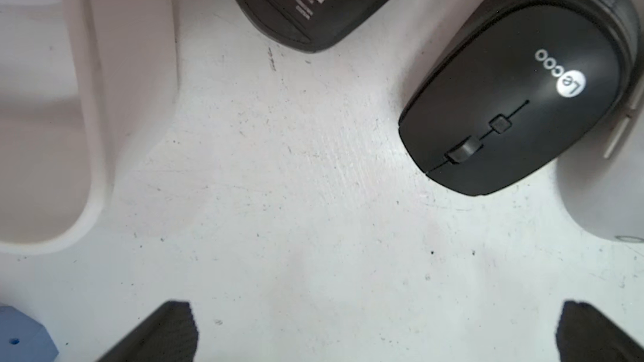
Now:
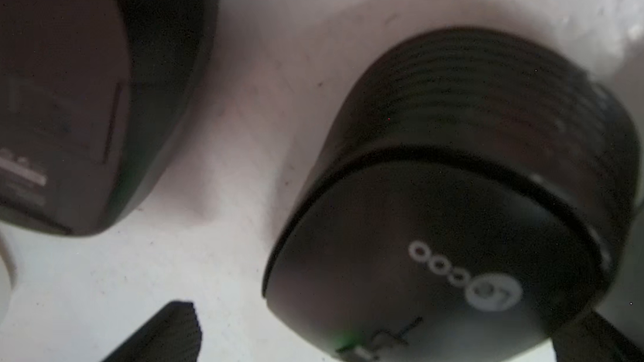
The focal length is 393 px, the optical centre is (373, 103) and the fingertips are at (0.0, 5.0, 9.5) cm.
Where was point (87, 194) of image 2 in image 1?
[341, 15]
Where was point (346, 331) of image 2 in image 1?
[462, 131]
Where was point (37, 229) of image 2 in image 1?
[285, 38]
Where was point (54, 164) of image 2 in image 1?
out of view
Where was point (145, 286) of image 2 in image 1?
[281, 128]
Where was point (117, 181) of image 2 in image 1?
[367, 8]
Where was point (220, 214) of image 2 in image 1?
[367, 72]
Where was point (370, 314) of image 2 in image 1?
[490, 109]
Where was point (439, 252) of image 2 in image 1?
[551, 56]
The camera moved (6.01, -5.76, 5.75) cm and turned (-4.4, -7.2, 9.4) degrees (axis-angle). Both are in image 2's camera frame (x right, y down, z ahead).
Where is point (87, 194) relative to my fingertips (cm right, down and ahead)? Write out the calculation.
In image 1: (341, 15)
Lens distortion: small
Without the rotation = (341, 15) rotated by (4.4, 7.2, -9.4) degrees = (373, -14)
Shift in x = 373 - 87 = 286 px
Pixels from centre = 373 - 373 = 0 px
Depth = (focal length · move right - pixels from centre · move ahead) / shift = (393 · 6.01 - 0 · 5.75) / 286 = (2361.93 - 0) / 286 = 2361.93 / 286 = 8.3 cm
Right of the camera = (x - centre x) · depth / focal length = (87 - 373) · 8.3 / 393 = -6.0 cm
Down from the camera = (y - centre y) · depth / focal length = (194 - 103) · 8.3 / 393 = 1.9 cm
From the fingertips = (right, down, depth) - fingertips = (-6.0, 1.9, 8.3) - (0.0, 5.0, 9.5) = (-6.0, -3.1, -1.2) cm
If I closed now, would that point be between the fingertips? no
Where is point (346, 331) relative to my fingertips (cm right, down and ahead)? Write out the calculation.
In image 1: (462, 131)
Lens distortion: small
Without the rotation = (462, 131) rotated by (4.4, 7.2, -9.4) degrees = (516, 82)
Shift in y = 82 - 331 = -249 px
Pixels from centre = 82 - 103 = -21 px
Depth = (focal length · move down - pixels from centre · move ahead) / shift = (393 · (-5.76) - (-21) · 5.75) / (-249) = (-2263.68 - (-120.75)) / (-249) = -2142.93 / (-249) = 8.6 cm
Right of the camera ≈ -0.6 cm
Down from the camera ≈ 4.7 cm
From the fingertips = (right, down, depth) - fingertips = (-0.6, 4.7, 8.6) - (0.0, 5.0, 9.5) = (-0.6, -0.3, -0.9) cm
If I closed now, would that point be between the fingertips? yes
